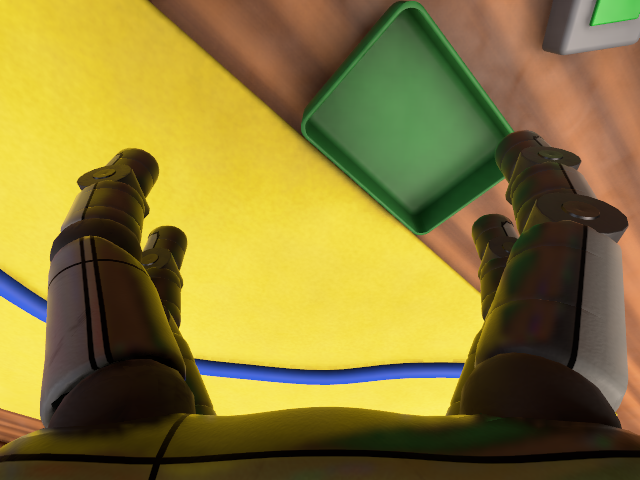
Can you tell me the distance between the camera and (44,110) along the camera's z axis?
9.38 inches

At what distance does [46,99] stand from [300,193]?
20.1 centimetres

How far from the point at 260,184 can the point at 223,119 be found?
59mm

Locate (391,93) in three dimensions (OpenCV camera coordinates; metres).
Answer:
(0.052, -0.107, 0.230)

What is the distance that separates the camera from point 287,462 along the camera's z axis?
0.098 ft

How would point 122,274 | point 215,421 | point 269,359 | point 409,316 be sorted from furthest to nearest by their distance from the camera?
point 269,359 > point 409,316 > point 122,274 > point 215,421

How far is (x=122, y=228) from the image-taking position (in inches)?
3.17

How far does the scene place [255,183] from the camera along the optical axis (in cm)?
27.3

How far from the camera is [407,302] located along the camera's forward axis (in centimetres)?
36.2

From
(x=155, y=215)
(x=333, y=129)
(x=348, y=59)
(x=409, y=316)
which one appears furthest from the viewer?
(x=409, y=316)

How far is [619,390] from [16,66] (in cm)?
34.0

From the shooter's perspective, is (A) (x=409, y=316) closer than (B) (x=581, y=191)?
No

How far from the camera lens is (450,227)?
12.11 inches

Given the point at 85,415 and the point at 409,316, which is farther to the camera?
the point at 409,316

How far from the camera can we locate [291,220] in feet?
0.970

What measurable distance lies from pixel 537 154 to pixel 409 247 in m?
0.219

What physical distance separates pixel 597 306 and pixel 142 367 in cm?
7.1

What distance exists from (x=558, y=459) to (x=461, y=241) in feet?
1.024

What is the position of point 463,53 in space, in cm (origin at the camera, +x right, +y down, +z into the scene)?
(10.0, -13.0, 21.8)

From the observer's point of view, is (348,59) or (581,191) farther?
(348,59)

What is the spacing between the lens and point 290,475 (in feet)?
0.094

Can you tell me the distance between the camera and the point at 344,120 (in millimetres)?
242

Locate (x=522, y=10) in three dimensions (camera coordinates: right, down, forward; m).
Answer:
(0.131, -0.148, 0.203)
